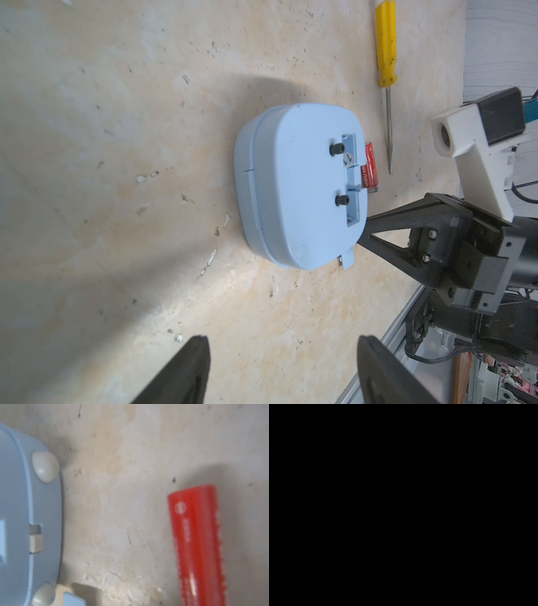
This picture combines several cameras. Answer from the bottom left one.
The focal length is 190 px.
Between the spot at (101, 537) and the battery seen at (199, 562), the one that lies farther from the camera is the spot at (101, 537).
Along the camera's viewing axis, the spot at (40, 518) is 7.8 cm out.
Judging by eye, the spot at (79, 430) is 8.7 cm from the camera.
The spot at (121, 428) is at a depth of 7.9 cm.
